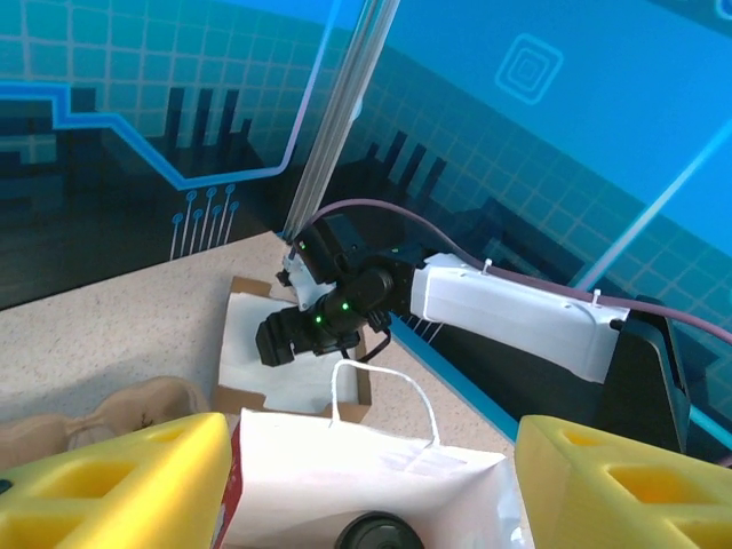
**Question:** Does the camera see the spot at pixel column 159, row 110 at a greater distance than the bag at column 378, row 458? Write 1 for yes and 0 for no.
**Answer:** 1

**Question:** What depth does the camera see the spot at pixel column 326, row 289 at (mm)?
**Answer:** 556 mm

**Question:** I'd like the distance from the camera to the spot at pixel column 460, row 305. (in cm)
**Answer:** 41 cm

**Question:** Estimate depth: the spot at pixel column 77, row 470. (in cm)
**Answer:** 7 cm

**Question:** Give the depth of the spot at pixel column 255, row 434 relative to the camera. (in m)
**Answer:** 0.30 m

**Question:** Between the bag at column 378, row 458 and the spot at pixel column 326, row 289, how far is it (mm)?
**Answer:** 253 mm

